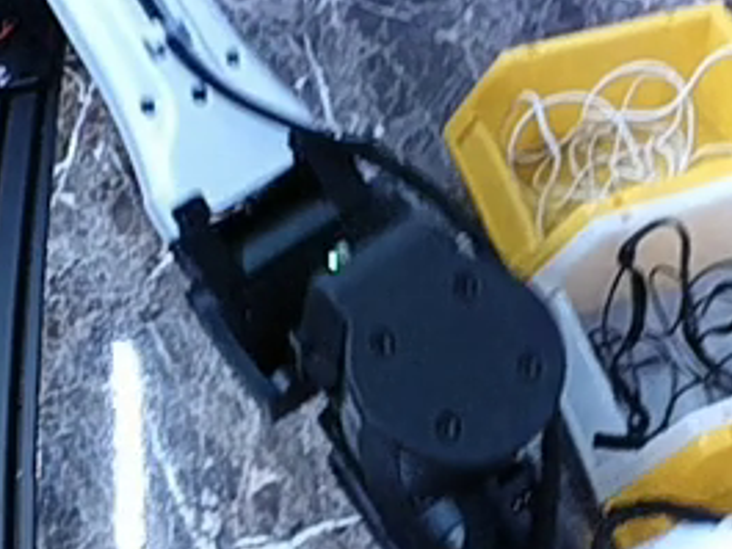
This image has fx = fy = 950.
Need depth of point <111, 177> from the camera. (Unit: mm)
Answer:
598
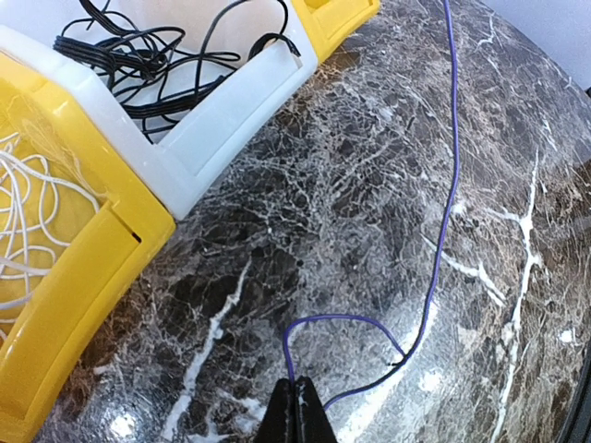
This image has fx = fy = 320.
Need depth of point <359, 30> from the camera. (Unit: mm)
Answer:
241
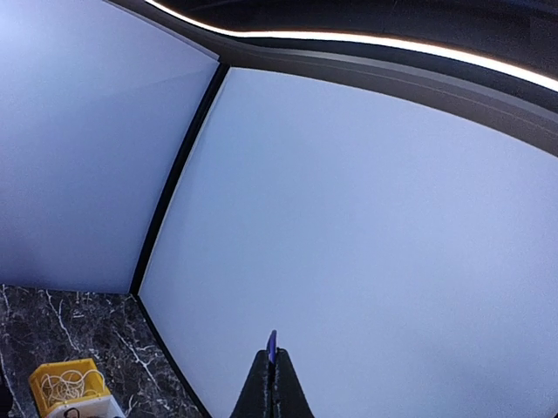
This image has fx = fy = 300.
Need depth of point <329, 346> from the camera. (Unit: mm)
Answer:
544
